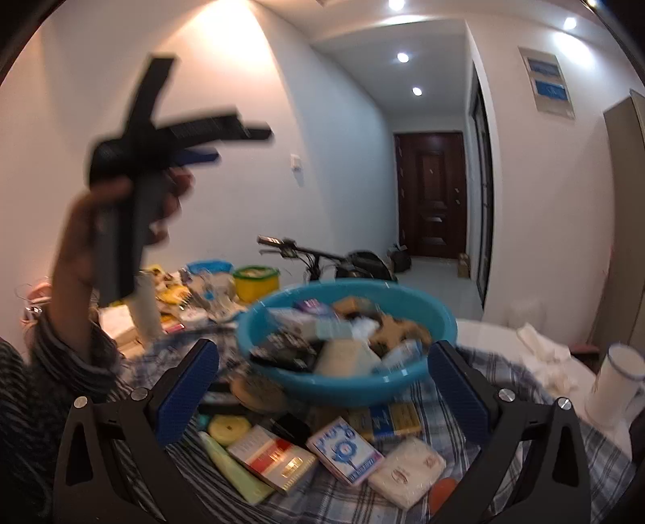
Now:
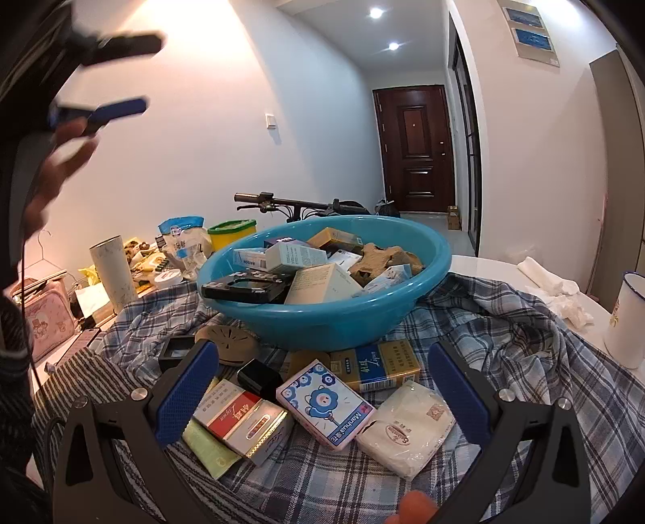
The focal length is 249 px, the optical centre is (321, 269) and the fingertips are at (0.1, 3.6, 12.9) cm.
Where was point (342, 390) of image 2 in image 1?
[360, 442]
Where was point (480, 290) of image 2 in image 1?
[478, 361]
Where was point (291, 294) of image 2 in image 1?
[321, 362]
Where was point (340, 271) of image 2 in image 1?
[364, 348]
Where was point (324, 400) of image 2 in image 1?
[346, 449]
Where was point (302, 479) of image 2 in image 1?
[324, 506]
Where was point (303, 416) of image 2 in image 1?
[329, 460]
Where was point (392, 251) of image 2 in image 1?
[407, 325]
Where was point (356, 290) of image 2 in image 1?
[375, 363]
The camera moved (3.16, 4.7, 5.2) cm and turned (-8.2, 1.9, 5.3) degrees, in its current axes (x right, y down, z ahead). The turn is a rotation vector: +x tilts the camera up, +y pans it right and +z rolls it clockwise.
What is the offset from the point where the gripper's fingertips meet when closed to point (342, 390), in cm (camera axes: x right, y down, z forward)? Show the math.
In image 1: (360, 442)
Lens distortion: too large to triangulate
Depth by eye ≈ 18.9 cm
Right of the camera ≈ 1.8 cm
Down from the camera ≈ 10.1 cm
Offset = (right, down, depth) − fingertips = (1.8, 10.1, 18.9) − (0.1, 3.6, 12.9) = (1.7, 6.5, 6.0) cm
Between the fingers? no
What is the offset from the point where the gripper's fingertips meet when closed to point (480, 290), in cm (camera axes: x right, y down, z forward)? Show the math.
In image 1: (478, 361)
Lens distortion: too large to triangulate
Depth by eye ≈ 28.4 cm
Right of the camera ≈ 21.5 cm
Down from the camera ≈ 2.8 cm
Offset = (right, down, depth) − fingertips = (21.5, 2.8, 28.4) − (0.1, 3.6, 12.9) = (21.4, -0.8, 15.5) cm
Between the fingers? no
